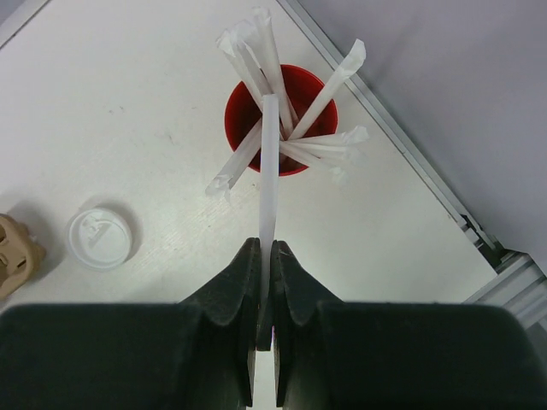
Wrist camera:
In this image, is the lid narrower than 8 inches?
yep

